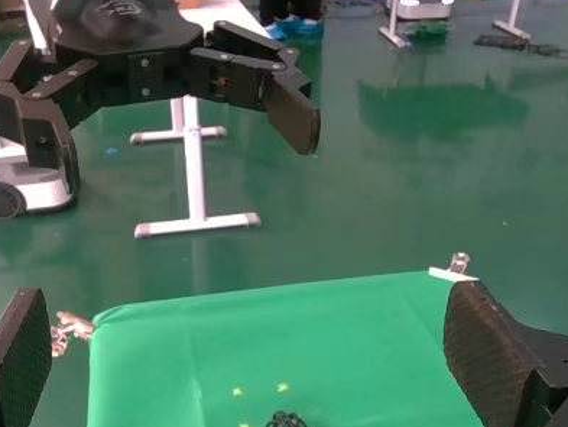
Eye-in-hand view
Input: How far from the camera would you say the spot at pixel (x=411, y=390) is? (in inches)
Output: The spot at pixel (x=411, y=390) sits about 31.9 in away.
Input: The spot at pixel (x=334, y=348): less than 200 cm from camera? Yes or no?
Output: Yes
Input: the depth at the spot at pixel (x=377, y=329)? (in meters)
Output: About 0.912 m.
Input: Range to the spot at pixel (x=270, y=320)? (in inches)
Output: Approximately 36.2 in.
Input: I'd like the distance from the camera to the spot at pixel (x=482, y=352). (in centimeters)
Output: Somewhere near 13.5 cm.
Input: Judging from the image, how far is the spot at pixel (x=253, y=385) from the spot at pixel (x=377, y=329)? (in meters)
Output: approx 0.213 m
